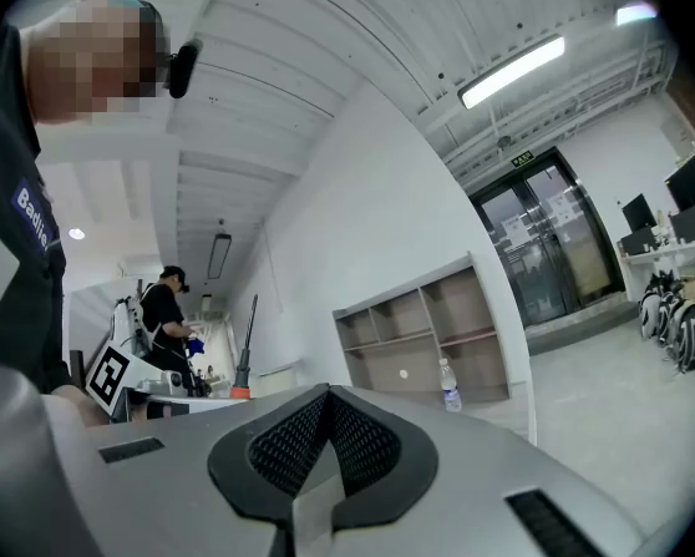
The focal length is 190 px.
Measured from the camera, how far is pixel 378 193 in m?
1.103

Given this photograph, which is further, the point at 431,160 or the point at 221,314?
the point at 221,314

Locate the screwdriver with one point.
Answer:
(244,345)

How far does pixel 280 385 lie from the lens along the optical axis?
3.961 ft

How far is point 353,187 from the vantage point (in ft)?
4.060

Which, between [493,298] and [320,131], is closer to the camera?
[493,298]

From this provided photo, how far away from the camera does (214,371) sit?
12.587ft

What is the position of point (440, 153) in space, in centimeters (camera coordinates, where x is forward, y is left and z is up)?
(205.6, -118.8, 157.2)

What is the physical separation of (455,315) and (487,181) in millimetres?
3046

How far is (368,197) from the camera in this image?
115.4 centimetres

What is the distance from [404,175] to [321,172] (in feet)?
2.558

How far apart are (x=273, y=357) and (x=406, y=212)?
2.143m

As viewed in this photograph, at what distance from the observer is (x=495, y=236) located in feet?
9.051

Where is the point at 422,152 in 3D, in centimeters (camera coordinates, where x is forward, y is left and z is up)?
(90.0, -41.6, 68.2)

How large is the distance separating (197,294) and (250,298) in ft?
5.974

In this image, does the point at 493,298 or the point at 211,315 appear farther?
the point at 211,315

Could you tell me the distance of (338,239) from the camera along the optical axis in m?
1.332

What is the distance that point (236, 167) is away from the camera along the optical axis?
4.944 ft
